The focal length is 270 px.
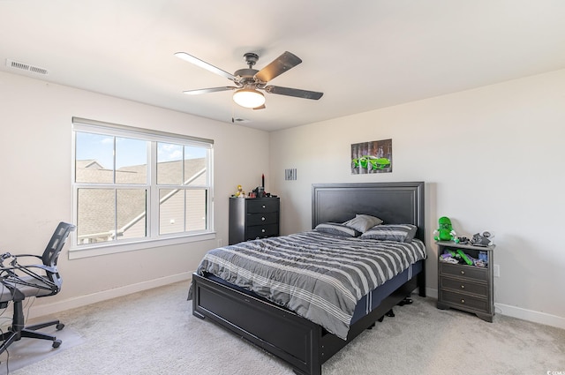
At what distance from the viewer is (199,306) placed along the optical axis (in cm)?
286

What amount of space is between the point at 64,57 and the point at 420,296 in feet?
15.6

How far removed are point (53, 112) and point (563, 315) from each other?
5866 millimetres

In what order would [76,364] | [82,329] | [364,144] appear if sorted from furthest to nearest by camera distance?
[364,144] → [82,329] → [76,364]

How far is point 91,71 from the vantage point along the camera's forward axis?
2.76 meters

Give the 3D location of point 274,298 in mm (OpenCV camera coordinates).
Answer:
(-60, 884, 2137)

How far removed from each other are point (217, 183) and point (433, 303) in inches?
141

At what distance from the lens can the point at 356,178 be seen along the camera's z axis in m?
4.29

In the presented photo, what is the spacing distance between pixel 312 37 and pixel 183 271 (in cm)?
374

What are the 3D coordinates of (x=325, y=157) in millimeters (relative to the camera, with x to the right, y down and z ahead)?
(745, -523, 4680)

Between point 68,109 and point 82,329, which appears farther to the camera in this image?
point 68,109

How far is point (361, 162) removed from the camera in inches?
165

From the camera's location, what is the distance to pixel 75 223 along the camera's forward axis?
10.8ft

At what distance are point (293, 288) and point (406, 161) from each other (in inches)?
104

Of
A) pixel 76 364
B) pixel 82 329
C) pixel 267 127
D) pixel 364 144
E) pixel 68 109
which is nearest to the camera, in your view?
pixel 76 364

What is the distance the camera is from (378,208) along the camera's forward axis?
12.9ft

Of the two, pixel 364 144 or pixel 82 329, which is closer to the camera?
pixel 82 329

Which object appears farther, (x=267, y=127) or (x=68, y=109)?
(x=267, y=127)

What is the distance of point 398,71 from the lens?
8.99ft

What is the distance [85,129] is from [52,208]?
1.01m

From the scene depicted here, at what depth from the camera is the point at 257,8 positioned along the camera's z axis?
5.88ft

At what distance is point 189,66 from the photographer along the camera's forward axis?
2625 mm

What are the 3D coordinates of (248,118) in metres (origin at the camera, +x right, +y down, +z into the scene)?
(-0.57, -1.16, 4.53)
